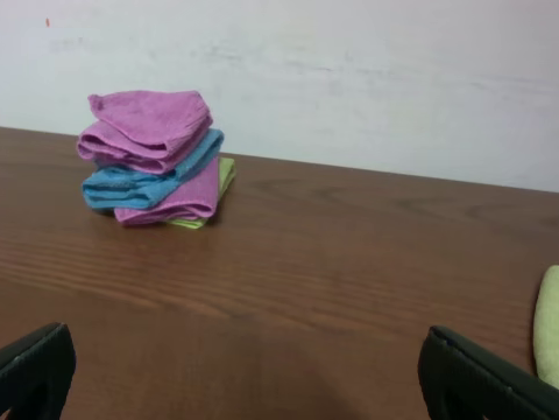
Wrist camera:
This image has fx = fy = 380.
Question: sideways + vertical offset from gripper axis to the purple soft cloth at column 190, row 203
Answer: 5.7 cm to the left, 10.1 cm down

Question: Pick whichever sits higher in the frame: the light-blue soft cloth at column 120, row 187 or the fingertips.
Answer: the light-blue soft cloth at column 120, row 187

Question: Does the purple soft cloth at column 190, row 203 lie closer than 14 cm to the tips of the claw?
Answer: nope

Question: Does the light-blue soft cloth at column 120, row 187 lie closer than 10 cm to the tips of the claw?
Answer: nope

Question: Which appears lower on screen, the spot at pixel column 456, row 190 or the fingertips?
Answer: the fingertips

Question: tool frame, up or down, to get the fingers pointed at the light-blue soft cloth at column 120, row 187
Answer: down

